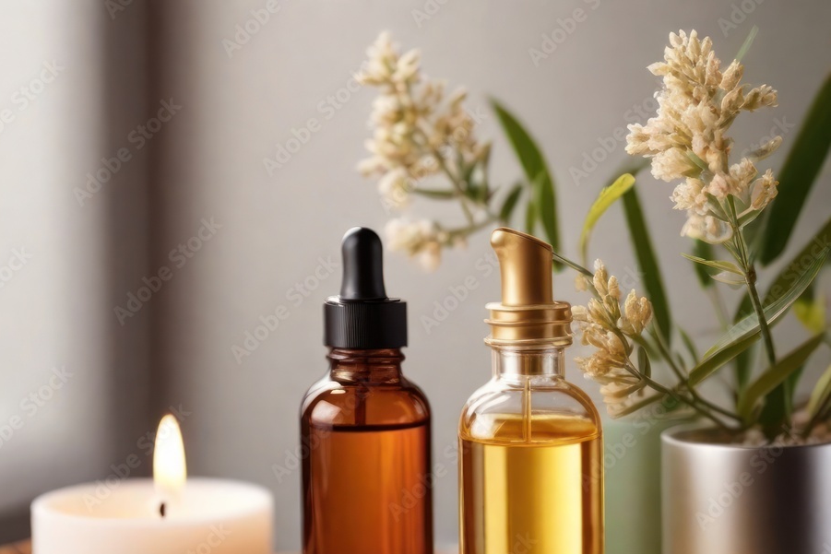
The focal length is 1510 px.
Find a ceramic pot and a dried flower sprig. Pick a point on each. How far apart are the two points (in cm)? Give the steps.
Ceramic pot: pixel (633, 499), depth ≈ 42.4 cm
Dried flower sprig: pixel (417, 146), depth ≈ 44.9 cm
Offset across the image ≈ 11.9 cm
Depth offset = 44.9 - 42.4 = 2.5 cm
Distance = sqrt(offset across the image^2 + depth offset^2) = sqrt(11.9^2 + 2.5^2) = 12.2 cm
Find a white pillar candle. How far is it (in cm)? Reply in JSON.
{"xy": [152, 542], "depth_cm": 42.7}
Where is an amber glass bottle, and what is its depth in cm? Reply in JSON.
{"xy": [367, 476], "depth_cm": 39.4}
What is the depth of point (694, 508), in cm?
40.0
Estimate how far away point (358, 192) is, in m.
0.56
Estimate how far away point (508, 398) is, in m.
0.39
